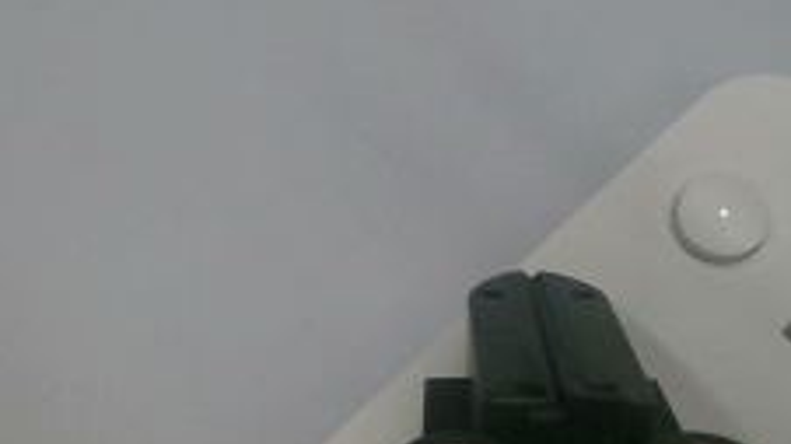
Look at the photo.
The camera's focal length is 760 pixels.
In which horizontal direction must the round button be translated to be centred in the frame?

Left

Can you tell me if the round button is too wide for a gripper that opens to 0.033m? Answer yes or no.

No

